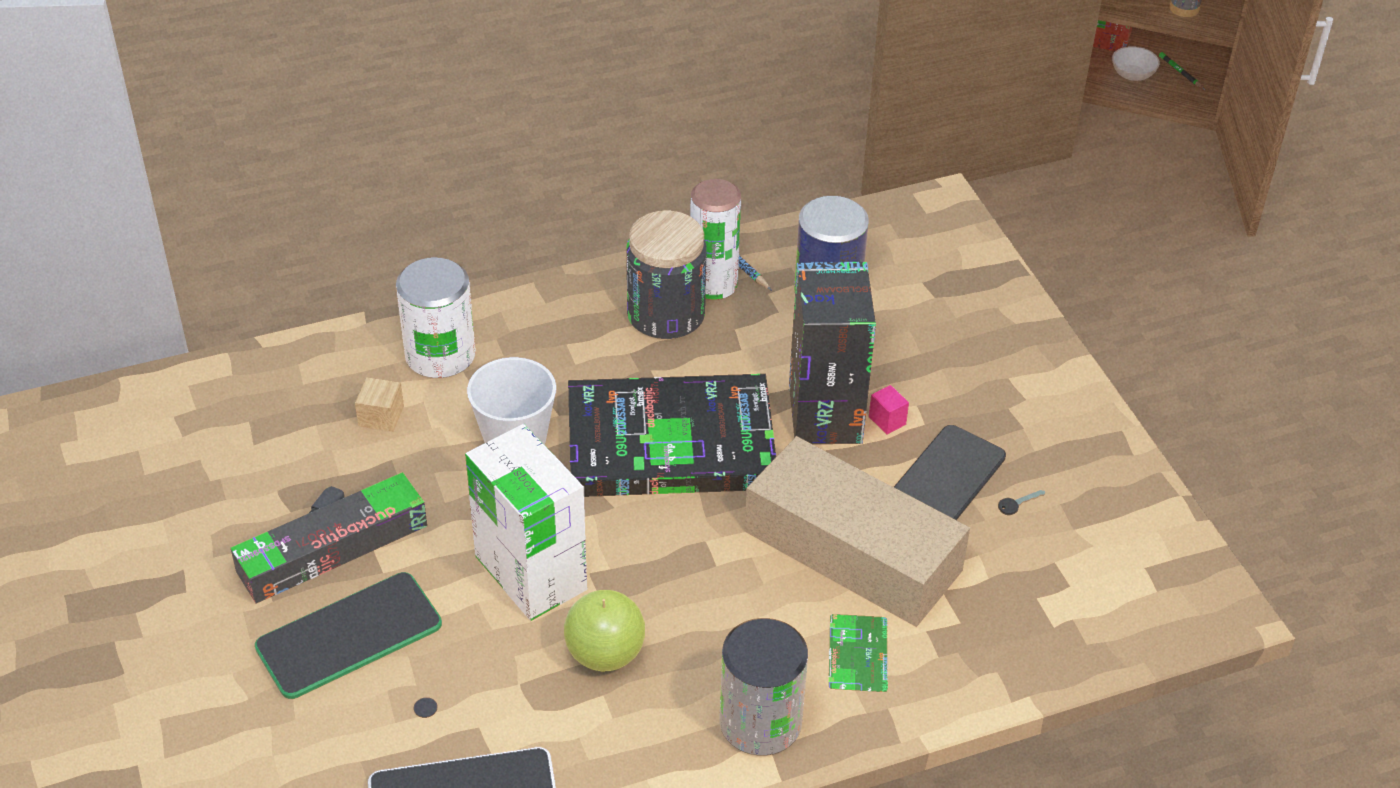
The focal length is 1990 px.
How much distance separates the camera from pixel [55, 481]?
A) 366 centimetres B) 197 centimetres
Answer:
B
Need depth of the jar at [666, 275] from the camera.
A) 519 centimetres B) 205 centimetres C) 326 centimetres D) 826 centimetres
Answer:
B
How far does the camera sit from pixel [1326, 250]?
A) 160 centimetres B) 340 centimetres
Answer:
B
